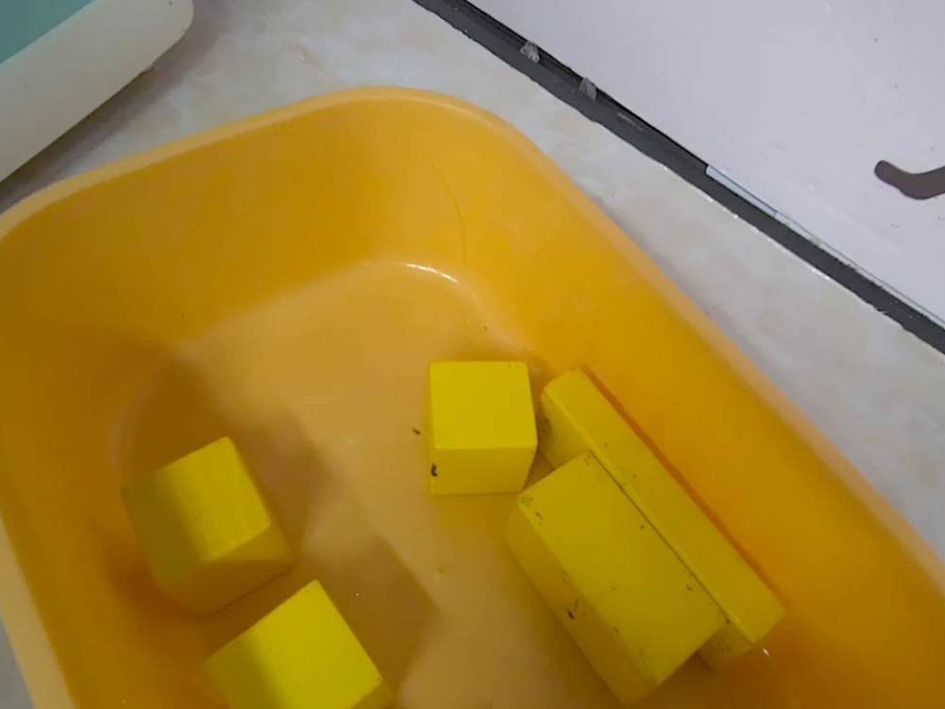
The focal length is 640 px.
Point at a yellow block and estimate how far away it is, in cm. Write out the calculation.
Location: (581, 423)
Endpoints: (549, 384), (754, 646)
Size in the image = sqrt((754 - 549)^2 + (646 - 384)^2) = 333 px
True size ≈ 9.0 cm
Depth = focal length * true size / size in the image = 640 * 9.0 / 333 = 17.3 cm
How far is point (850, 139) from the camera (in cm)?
29.3
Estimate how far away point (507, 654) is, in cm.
18.5
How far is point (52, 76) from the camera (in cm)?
23.9
